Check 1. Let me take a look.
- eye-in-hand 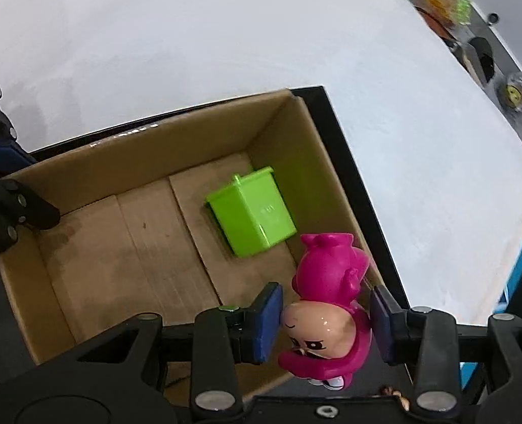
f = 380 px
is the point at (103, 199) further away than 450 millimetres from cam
no
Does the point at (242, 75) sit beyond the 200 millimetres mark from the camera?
yes
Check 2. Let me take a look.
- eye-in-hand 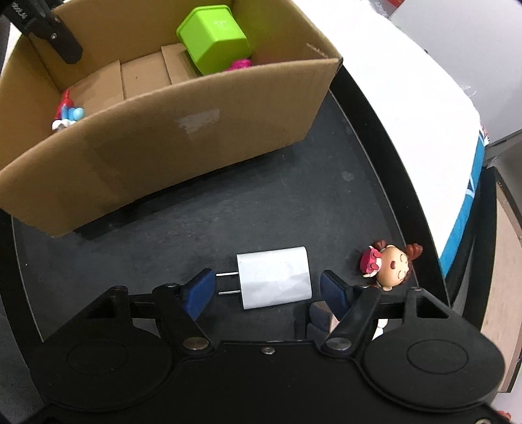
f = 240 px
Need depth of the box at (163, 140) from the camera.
103 millimetres
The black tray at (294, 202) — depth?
194 millimetres
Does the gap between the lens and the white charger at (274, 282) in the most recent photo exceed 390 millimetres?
no
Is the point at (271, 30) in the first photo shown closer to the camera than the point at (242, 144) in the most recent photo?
no
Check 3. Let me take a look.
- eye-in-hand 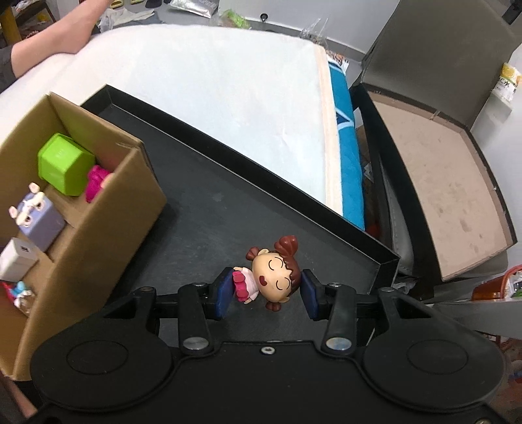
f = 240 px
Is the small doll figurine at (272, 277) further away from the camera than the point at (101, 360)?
yes
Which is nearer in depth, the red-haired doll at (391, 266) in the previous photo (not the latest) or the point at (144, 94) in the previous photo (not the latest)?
the point at (144, 94) in the previous photo (not the latest)
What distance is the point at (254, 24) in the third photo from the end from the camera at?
352 millimetres
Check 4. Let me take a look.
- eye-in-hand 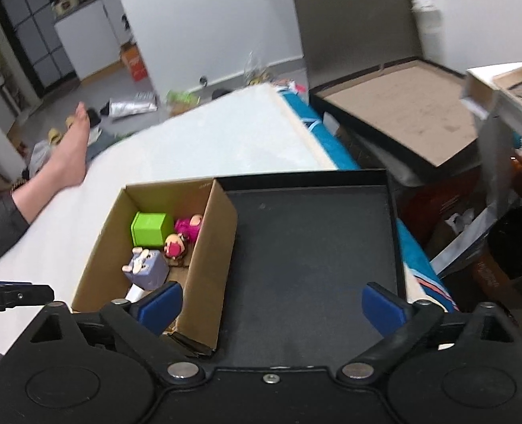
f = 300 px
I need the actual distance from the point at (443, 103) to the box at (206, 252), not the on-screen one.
635 millimetres
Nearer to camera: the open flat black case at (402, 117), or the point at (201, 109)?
the open flat black case at (402, 117)
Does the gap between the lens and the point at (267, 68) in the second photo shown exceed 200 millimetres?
no
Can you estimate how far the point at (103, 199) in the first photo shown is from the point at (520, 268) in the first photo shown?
504 millimetres
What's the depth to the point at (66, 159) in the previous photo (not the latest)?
169 millimetres
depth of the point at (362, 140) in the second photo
218 millimetres
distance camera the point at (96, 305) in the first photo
258 millimetres
